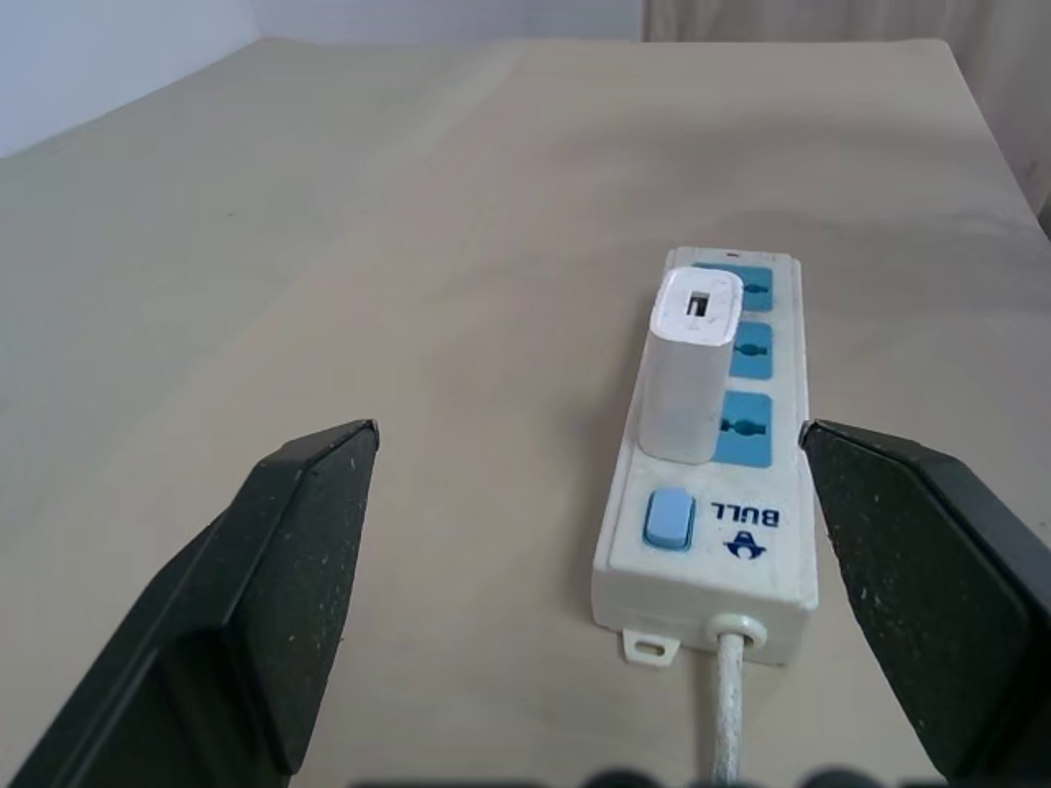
Question: What's smaller in real life, the small blue switch or the white charger?
Answer: The small blue switch.

Question: On screen, must the small blue switch move down or up to reach the white charger?
Answer: Up.

Question: Which way, right or left, should the white charger be shifted to be centred horizontally in the image?
Answer: Left.

